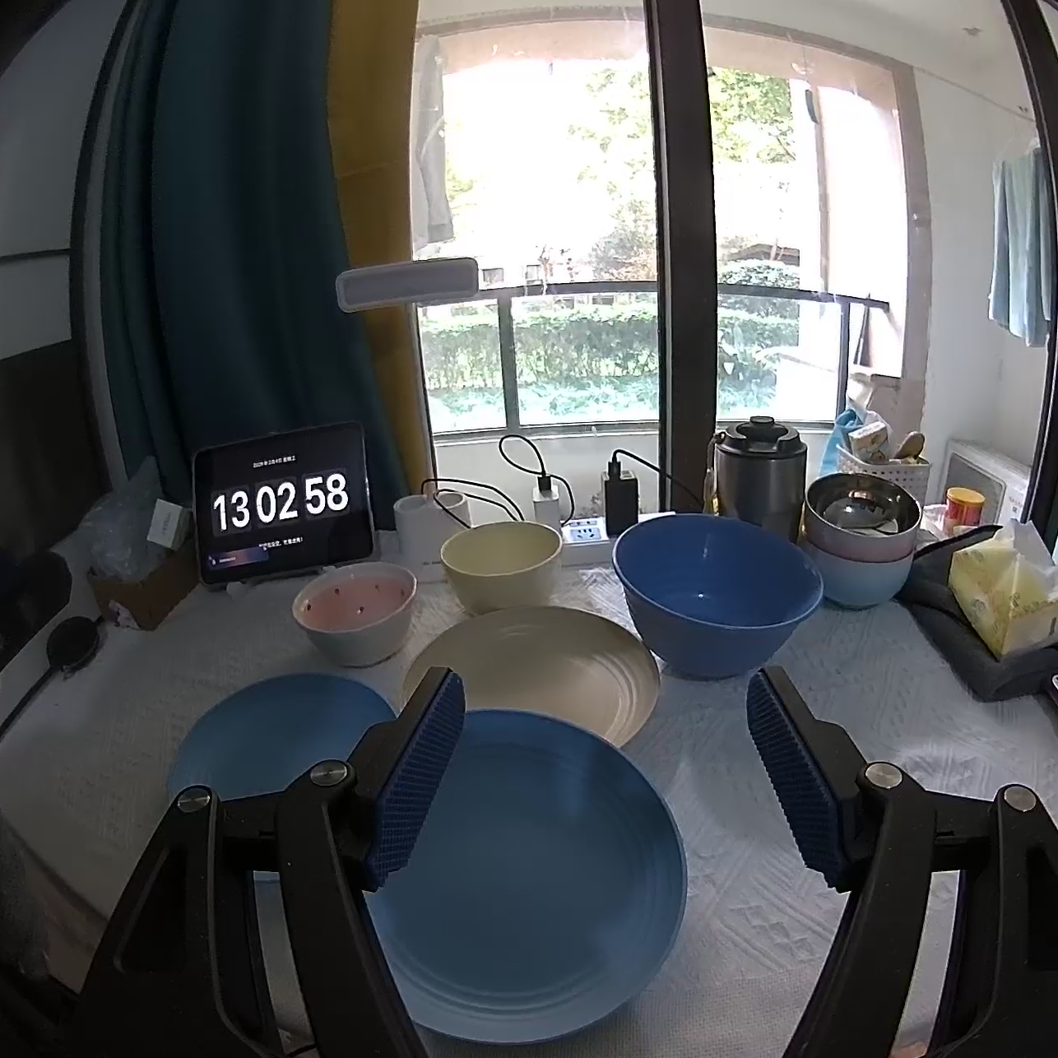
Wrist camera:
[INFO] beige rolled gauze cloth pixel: not in frame
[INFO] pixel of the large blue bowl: 718,592
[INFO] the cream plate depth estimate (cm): 41.3
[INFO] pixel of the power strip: 587,535
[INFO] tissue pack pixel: 1012,597
